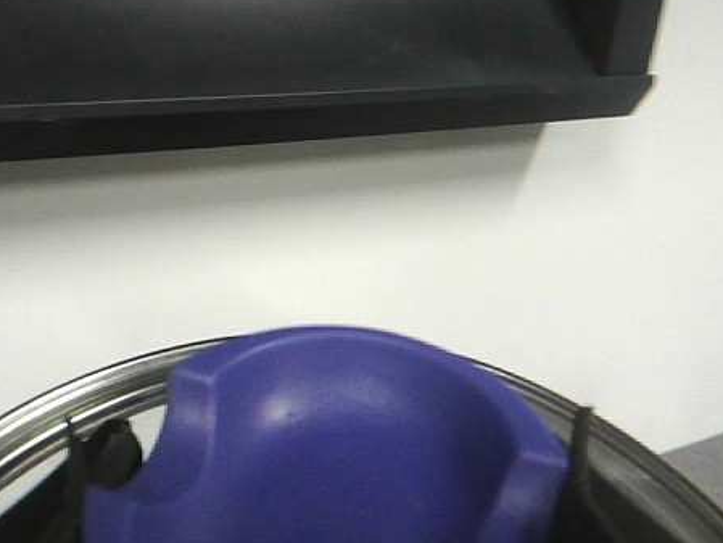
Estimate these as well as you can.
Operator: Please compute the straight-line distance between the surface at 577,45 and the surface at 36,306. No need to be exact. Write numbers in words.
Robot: Twelve inches
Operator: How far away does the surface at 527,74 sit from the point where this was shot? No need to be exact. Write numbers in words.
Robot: Seventeen inches
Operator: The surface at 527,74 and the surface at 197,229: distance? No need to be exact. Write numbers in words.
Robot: Eight inches
